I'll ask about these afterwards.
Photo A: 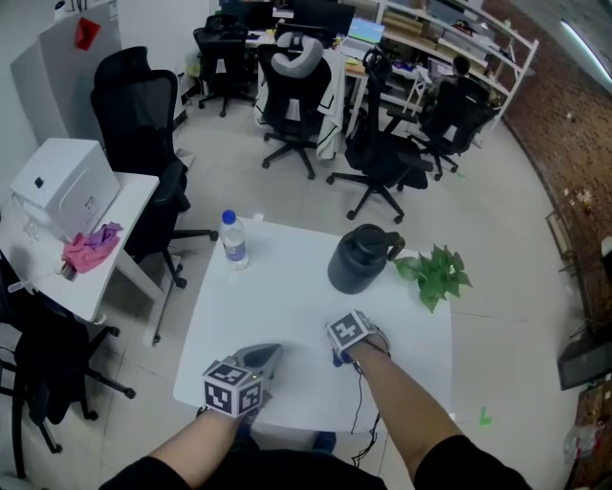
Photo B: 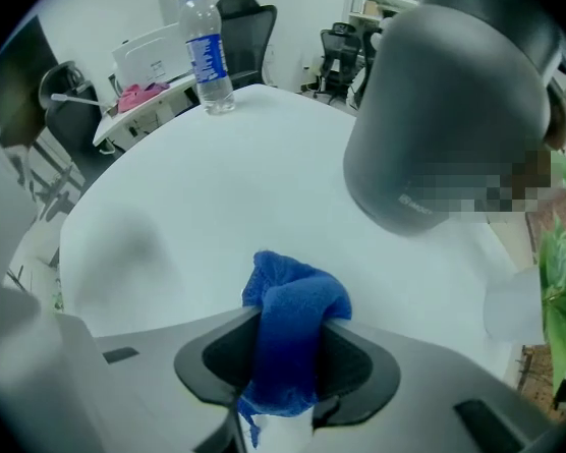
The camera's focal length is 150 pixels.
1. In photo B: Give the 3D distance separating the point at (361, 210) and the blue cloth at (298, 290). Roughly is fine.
11 cm
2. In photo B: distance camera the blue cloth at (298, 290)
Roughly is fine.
9 cm
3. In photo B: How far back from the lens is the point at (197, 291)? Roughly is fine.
12 cm
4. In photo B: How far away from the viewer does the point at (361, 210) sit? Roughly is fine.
16 cm
